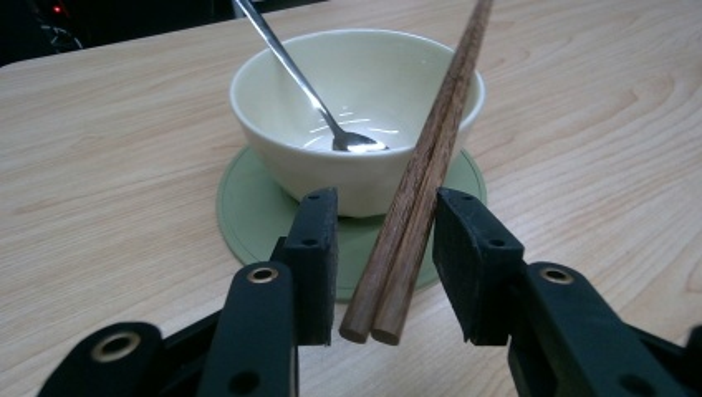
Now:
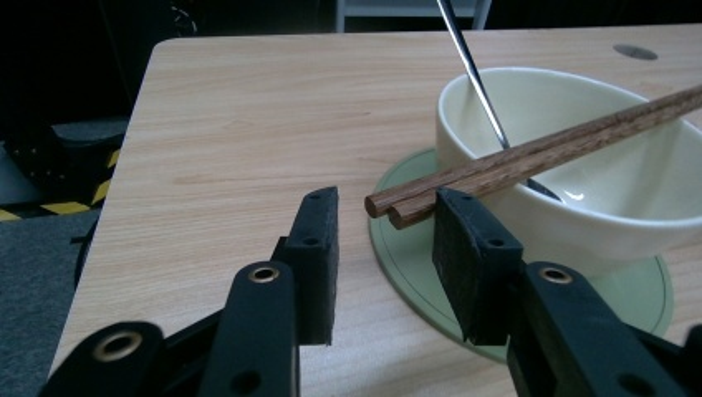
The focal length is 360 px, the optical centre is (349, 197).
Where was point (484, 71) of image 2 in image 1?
[290, 41]
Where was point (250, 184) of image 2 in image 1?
[99, 197]
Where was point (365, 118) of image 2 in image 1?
[220, 107]
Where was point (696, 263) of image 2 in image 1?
[513, 175]
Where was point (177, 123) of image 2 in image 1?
[18, 152]
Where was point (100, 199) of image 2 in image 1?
hidden
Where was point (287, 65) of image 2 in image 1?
[142, 69]
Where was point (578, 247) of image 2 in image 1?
[359, 185]
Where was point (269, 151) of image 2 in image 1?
[119, 160]
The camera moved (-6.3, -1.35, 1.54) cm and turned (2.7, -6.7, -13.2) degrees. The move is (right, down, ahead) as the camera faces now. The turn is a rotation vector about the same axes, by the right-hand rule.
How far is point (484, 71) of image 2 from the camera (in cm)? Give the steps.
Match in image 1: (290, 41)
Lens distortion: small
Without the rotation = (290, 41) rotated by (-2.7, 6.7, 13.2) degrees = (367, 57)
Parallax in x = 367 − 484 = -117 px
Pixels from centre = 367 − 349 = 18 px
Depth = (focal length × move right − pixels from centre × move ahead) / parallax = (360 × (-6.3) − 18 × 1.54) / (-117) = (-2268 − 27.72) / (-117) = -2295.72 / (-117) = 19.6 cm
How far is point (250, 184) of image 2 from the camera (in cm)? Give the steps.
Match in image 1: (99, 197)
Lens distortion: small
Without the rotation = (99, 197) rotated by (-2.7, 6.7, 13.2) degrees = (161, 165)
Parallax in x = 161 − 250 = -89 px
Pixels from centre = 161 − 349 = -188 px
Depth = (focal length × move right − pixels from centre × move ahead) / parallax = (360 × (-6.3) − (-188) × 1.54) / (-89) = (-2268 − (-289.52)) / (-89) = -1978.48 / (-89) = 22.2 cm
